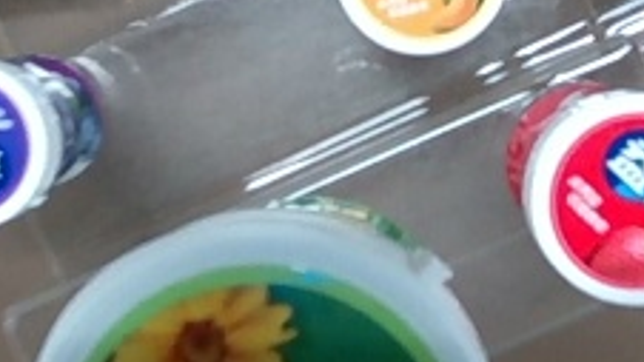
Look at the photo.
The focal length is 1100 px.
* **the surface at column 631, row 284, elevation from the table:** 23.3 centimeters
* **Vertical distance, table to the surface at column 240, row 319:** 39.5 centimeters
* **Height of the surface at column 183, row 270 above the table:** 39.4 centimeters
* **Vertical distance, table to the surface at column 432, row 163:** 0.0 centimeters
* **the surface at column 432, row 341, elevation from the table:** 39.6 centimeters
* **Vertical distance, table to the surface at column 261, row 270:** 39.5 centimeters
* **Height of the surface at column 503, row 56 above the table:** 0.0 centimeters
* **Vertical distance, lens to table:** 50.9 centimeters
